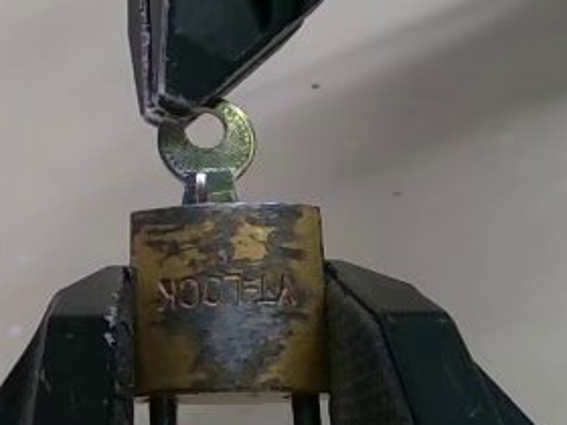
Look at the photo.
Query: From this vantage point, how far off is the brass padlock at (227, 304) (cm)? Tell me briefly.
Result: 9.4 cm from the camera.
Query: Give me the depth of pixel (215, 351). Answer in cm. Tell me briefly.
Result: Close to 9.3 cm.
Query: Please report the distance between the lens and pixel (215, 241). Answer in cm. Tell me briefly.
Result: I'd say 9.6 cm.
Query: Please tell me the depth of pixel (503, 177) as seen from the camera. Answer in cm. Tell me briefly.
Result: Pixel (503, 177) sits about 24.2 cm away.
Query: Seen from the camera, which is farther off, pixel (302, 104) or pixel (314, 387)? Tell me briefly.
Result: pixel (302, 104)
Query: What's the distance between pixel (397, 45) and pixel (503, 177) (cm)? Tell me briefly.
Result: The distance is about 7.4 cm.
